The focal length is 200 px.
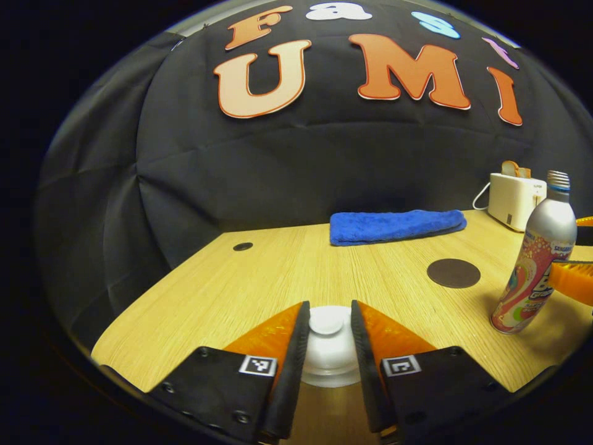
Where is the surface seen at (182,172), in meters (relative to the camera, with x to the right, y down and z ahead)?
(-0.385, -0.187, 0.560)

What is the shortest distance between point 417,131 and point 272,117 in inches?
15.99

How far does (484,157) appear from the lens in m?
0.368

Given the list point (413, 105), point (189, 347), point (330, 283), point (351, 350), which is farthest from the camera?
point (413, 105)

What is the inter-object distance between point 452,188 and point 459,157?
11.7 centimetres

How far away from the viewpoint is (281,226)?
649mm

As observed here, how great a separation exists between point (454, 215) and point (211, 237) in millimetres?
761

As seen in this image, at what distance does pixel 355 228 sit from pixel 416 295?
28.6 cm

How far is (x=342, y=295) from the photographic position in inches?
10.46

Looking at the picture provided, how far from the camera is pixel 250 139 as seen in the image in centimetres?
52.4

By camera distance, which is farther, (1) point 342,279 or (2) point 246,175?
(2) point 246,175

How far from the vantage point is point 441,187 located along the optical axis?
0.471 meters

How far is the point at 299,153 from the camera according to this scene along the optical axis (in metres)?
0.523

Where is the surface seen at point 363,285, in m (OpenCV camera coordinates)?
(0.102, 0.112, 0.280)

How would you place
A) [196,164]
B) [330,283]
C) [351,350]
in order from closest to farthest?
1. [351,350]
2. [330,283]
3. [196,164]

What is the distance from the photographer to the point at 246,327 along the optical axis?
0.735 feet

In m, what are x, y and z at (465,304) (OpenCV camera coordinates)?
(0.211, 0.121, 0.162)

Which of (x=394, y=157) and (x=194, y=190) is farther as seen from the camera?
(x=194, y=190)

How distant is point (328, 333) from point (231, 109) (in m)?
0.640

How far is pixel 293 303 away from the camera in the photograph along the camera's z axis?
268 mm

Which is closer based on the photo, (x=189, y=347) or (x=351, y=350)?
(x=351, y=350)

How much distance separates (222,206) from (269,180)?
0.189m

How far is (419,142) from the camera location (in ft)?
1.385
